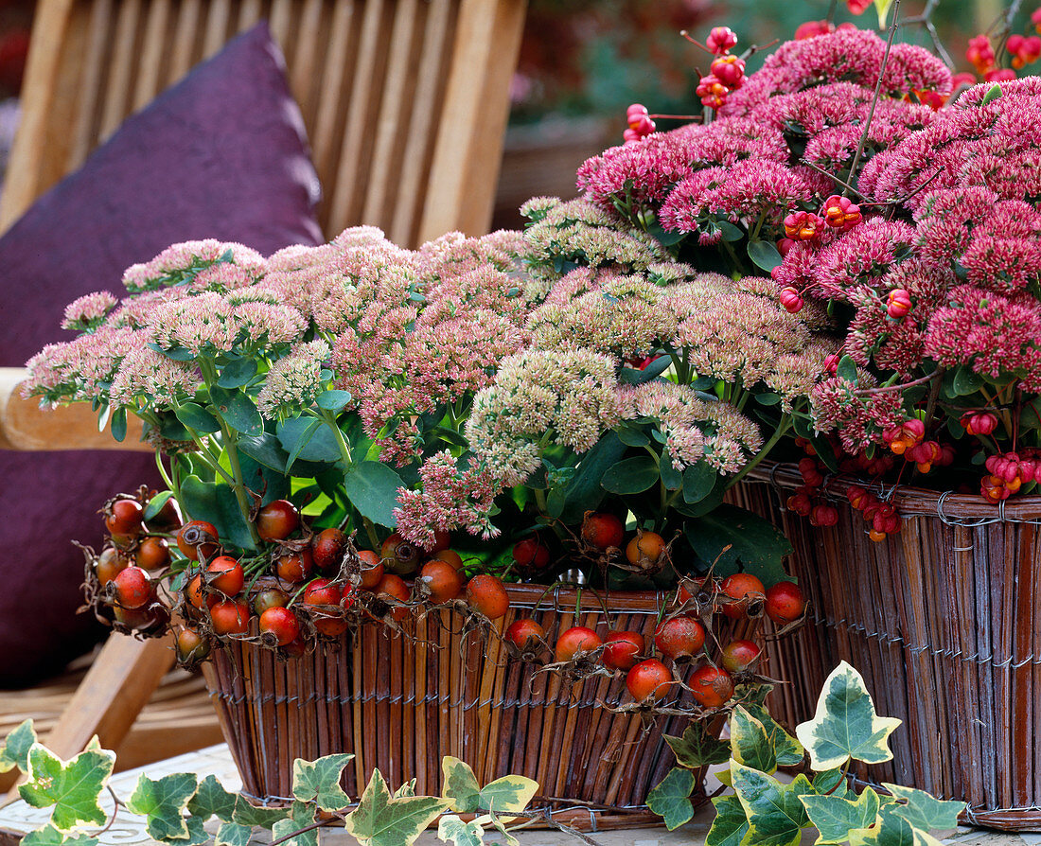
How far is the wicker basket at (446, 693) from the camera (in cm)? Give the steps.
Opposite edges: (211, 690), (688, 718)
Physical span ≈ 21.3 cm
Span in the image = √((688 − 211)² + (718 − 690)²) = 478 px
Focal length ≈ 3180 px
Distance from the camera = focal length × physical span / span in the image = 3180 × 21.3 / 478 = 141.7 cm
